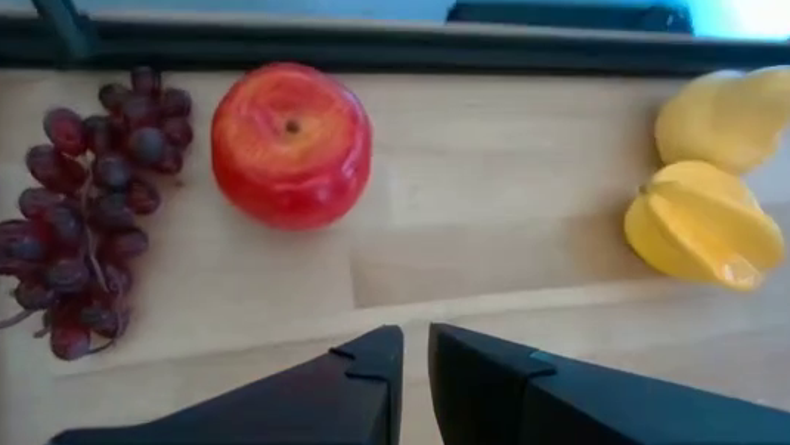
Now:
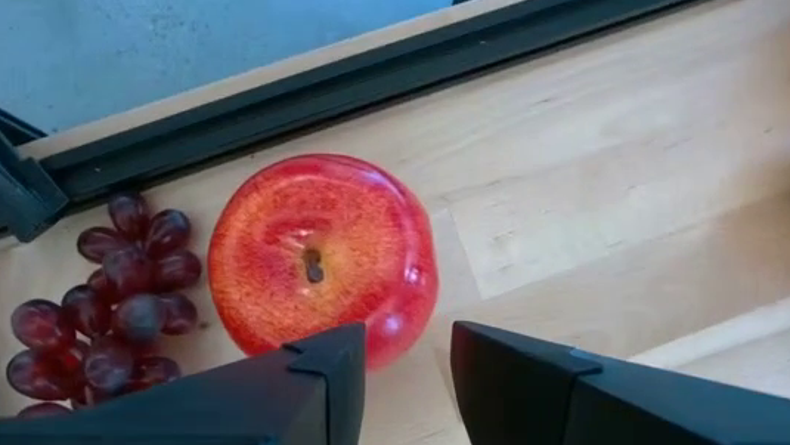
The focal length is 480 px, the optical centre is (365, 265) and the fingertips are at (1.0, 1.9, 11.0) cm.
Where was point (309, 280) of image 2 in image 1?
[282, 141]
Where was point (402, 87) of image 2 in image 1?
[378, 59]
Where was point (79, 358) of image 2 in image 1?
[90, 160]
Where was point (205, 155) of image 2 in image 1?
[219, 58]
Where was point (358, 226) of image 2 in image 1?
[325, 119]
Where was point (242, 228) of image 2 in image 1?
[248, 93]
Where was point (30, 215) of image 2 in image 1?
[78, 50]
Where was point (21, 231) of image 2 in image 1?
[62, 62]
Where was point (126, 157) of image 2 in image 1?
[159, 40]
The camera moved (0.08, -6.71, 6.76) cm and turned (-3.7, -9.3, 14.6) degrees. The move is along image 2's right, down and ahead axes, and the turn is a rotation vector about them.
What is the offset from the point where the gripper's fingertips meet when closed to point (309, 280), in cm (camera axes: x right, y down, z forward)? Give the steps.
Same point in image 1: (282, 141)
Lens distortion: small
With the camera's turn undone = (282, 141) rotated by (3.7, 9.3, -14.6) degrees = (327, 126)
Disparity in y = 126 - 280 = -154 px
Pixels from centre = 126 - 265 = -139 px
Depth = (focal length * move down - pixels from centre * move ahead) / disparity = (480 * (-6.71) - (-139) * 6.76) / (-154) = (-3220.8 - (-939.64)) / (-154) = -2281.16 / (-154) = 14.8 cm
Right of the camera = (x - centre x) * depth / focal length = (309 - 365) * 14.8 / 480 = -1.7 cm
Down from the camera = (y - centre y) * depth / focal length = (280 - 265) * 14.8 / 480 = 0.5 cm
From the fingertips = (right, down, depth) - fingertips = (-1.7, 0.5, 14.8) - (1.0, 1.9, 11.0) = (-2.7, -1.4, 3.8) cm
Would the fingertips close on that exact spot? no
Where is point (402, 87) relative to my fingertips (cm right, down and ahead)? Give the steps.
Same point in image 1: (378, 59)
Lens distortion: small
With the camera's turn undone = (378, 59) rotated by (3.7, 9.3, -14.6) degrees = (399, 13)
Disparity in y = 13 - 87 = -74 px
Pixels from centre = 13 - 265 = -252 px
Depth = (focal length * move down - pixels from centre * move ahead) / disparity = (480 * (-6.71) - (-252) * 6.76) / (-74) = (-3220.8 - (-1703.52)) / (-74) = -1517.28 / (-74) = 20.5 cm
Right of the camera = (x - centre x) * depth / focal length = (402 - 365) * 20.5 / 480 = 1.6 cm
Down from the camera = (y - centre y) * depth / focal length = (87 - 265) * 20.5 / 480 = -7.6 cm
From the fingertips = (right, down, depth) - fingertips = (1.6, -7.6, 20.5) - (1.0, 1.9, 11.0) = (0.6, -9.5, 9.5) cm
Would the fingertips close on that exact spot? no
